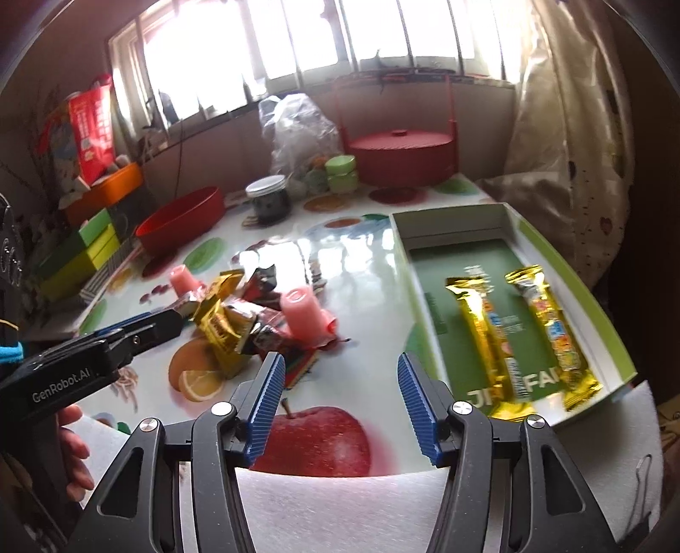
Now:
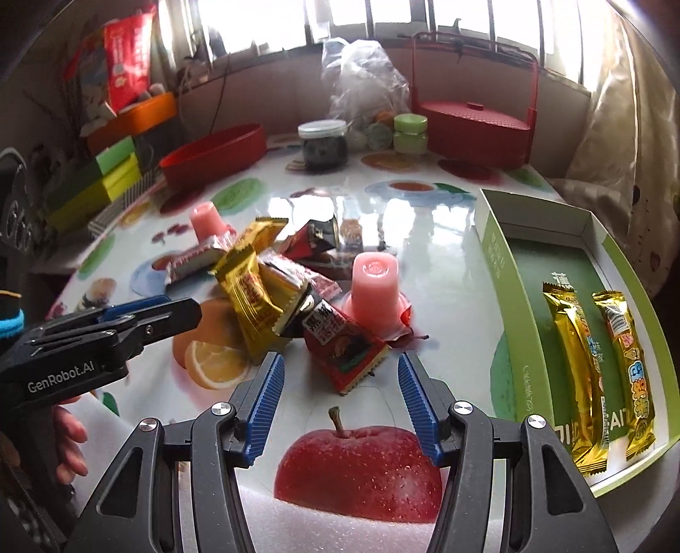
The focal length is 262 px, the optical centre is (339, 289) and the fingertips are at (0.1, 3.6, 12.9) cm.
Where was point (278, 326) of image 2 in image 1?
[238, 347]
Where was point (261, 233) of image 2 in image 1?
[223, 284]
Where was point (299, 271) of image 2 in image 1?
[251, 308]
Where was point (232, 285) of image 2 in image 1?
[206, 325]
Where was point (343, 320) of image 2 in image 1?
[281, 336]
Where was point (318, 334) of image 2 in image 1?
[266, 349]
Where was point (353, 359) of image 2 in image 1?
[293, 363]
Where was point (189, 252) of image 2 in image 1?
[171, 306]
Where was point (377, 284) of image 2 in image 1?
[298, 307]
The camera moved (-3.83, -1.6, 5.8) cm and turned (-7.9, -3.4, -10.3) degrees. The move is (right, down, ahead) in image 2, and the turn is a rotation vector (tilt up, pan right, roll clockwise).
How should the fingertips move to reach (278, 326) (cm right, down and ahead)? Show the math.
Match in image 1: (238, 347)
Lens distortion: small
With the camera's turn undone = (238, 347) rotated by (7.9, 3.4, 10.3) degrees = (252, 293)
Disparity in y = 293 − 326 = -33 px
Pixels from centre = 293 − 289 = 4 px
Depth = (focal length × move down − pixels from centre × move ahead) / disparity = (262 × (-1.6) − 4 × 5.8) / (-33) = (-419.2 − 23.2) / (-33) = -442.4 / (-33) = 13.4 cm
Right of the camera = (x − centre x) × depth / focal length = (278 − 339) × 13.4 / 262 = -3.1 cm
Down from the camera = (y − centre y) × depth / focal length = (326 − 289) × 13.4 / 262 = 1.9 cm
Offset = (right, down, depth) − fingertips = (-3.1, 1.9, 13.4) − (0.1, 3.6, 12.9) = (-3.2, -1.7, 0.5) cm
Is that point where the fingertips would close? maybe
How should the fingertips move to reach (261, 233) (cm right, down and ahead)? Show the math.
Match in image 1: (223, 284)
Lens distortion: too large to triangulate
Depth ≈ 21.3 cm
Right of the camera ≈ -6.7 cm
Down from the camera ≈ -4.8 cm
Offset = (right, down, depth) − fingertips = (-6.7, -4.8, 21.3) − (0.1, 3.6, 12.9) = (-6.8, -8.4, 8.4) cm
Is that point where the fingertips would close? no
